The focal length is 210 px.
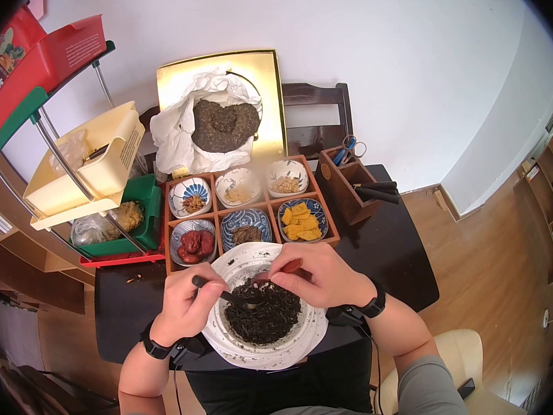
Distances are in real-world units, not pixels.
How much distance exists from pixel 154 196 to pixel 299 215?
0.299 m

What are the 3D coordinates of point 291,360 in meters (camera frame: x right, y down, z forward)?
(0.024, 0.242, 0.273)

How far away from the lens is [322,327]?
0.983ft

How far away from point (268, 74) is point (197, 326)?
20.14 inches

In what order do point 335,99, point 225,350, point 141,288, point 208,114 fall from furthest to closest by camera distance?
1. point 335,99
2. point 208,114
3. point 141,288
4. point 225,350

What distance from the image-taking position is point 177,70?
36.5 centimetres

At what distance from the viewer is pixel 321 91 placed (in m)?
0.512

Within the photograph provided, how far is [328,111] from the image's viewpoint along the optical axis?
2.091 feet

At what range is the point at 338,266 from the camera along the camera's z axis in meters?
0.241

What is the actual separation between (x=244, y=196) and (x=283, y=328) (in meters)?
0.282

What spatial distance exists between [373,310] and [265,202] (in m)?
0.282

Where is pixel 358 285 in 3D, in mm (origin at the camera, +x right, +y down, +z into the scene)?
(110, 104, 255)

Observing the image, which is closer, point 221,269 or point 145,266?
point 221,269

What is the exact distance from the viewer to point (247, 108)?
44.0 centimetres

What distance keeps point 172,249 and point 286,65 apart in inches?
21.32

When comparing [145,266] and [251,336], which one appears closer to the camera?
[251,336]

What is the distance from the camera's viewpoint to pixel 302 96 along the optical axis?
50.7 centimetres

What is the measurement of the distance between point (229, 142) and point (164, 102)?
186mm

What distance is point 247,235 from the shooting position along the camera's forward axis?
409 millimetres

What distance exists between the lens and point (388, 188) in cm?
36.2

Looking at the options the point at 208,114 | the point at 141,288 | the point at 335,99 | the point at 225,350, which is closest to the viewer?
the point at 225,350

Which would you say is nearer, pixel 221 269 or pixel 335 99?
pixel 221 269

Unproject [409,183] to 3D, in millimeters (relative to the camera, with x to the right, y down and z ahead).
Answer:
(1039, -188, 1410)
